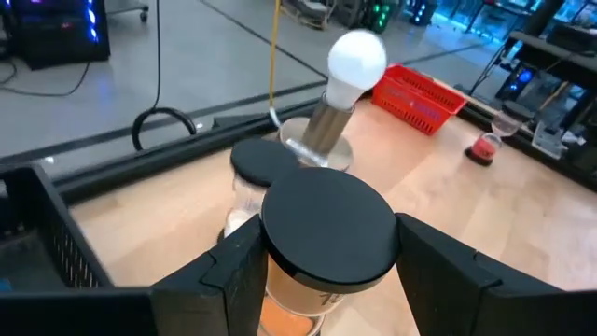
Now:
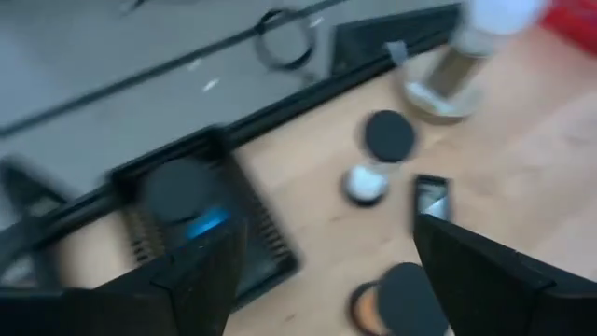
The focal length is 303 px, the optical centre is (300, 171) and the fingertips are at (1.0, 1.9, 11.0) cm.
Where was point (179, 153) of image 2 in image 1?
out of view
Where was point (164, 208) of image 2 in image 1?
out of view
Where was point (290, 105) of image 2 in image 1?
[153, 156]
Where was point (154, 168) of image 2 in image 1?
out of view
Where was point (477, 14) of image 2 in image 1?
[335, 66]
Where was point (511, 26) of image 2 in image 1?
[368, 81]
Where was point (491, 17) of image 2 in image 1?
[348, 72]
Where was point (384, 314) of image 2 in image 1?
out of view
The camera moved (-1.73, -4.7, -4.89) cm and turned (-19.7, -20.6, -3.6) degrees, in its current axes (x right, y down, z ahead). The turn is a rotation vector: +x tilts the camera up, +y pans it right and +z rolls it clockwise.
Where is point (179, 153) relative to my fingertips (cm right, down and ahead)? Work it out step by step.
In image 1: out of view, so can't triangulate
Estimated depth ≈ 27.9 cm
Right of the camera = (x - centre x) · depth / focal length = (179 - 300) · 27.9 / 303 = -11.1 cm
Down from the camera = (y - centre y) · depth / focal length = (153 - 171) · 27.9 / 303 = -1.7 cm
From the fingertips = (right, down, depth) - fingertips = (-11.1, -1.7, 27.9) - (1.0, 1.9, 11.0) = (-12.1, -3.6, 16.9) cm
Is that point where the fingertips would close? no
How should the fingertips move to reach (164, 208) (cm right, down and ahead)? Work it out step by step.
In image 1: out of view, so can't triangulate
Estimated depth ≈ 20.5 cm
Right of the camera = (x - centre x) · depth / focal length = (164 - 300) · 20.5 / 303 = -9.2 cm
Down from the camera = (y - centre y) · depth / focal length = (208 - 171) · 20.5 / 303 = 2.5 cm
From the fingertips = (right, down, depth) - fingertips = (-9.2, 2.5, 20.5) - (1.0, 1.9, 11.0) = (-10.2, 0.6, 9.5) cm
Is that point where the fingertips would close? no
